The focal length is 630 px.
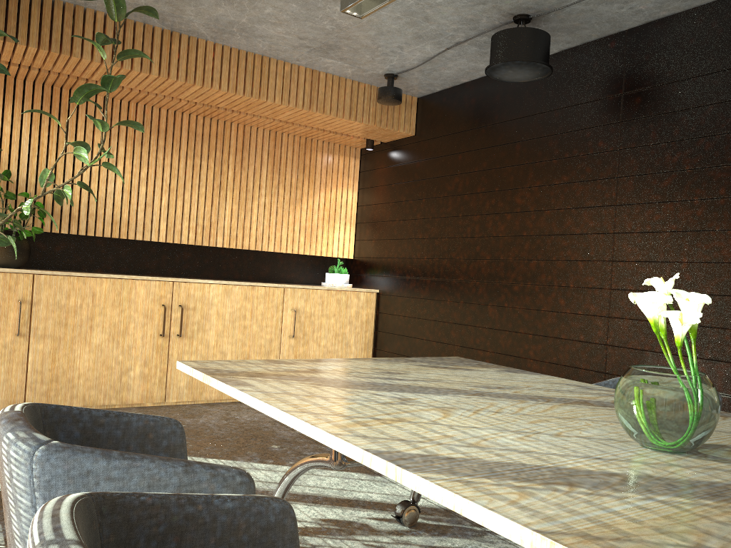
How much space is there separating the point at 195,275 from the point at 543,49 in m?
4.45

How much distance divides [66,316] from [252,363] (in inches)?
133

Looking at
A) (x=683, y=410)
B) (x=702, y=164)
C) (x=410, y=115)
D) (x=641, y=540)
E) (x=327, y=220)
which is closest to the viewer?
(x=641, y=540)

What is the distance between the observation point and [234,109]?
21.6 ft

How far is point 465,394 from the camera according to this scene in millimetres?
2655

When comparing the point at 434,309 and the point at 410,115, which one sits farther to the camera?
the point at 410,115

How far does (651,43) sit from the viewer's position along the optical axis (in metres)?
4.80

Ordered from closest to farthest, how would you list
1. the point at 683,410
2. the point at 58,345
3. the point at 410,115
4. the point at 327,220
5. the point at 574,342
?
the point at 683,410 → the point at 574,342 → the point at 58,345 → the point at 410,115 → the point at 327,220

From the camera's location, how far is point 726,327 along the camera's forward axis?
4.22 meters

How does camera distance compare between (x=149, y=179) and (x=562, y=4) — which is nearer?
(x=562, y=4)

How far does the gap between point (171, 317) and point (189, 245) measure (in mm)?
1174

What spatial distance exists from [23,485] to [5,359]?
15.0 feet

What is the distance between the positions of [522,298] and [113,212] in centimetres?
421

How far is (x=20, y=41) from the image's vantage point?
198 inches

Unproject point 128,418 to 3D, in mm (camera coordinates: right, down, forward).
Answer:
(-825, 503, 2201)

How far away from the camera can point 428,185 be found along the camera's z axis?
6.95 metres

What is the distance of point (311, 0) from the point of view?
4858mm

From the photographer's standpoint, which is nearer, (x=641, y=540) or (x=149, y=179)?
(x=641, y=540)

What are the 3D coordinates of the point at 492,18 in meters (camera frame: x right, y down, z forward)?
(0.99, -2.01, 4.96)

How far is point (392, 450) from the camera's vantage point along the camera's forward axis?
5.59 feet

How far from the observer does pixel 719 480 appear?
1.63 metres

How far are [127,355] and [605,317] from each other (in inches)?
170

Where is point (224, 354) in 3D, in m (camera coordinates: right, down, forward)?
(-1.47, 0.84, 6.59)
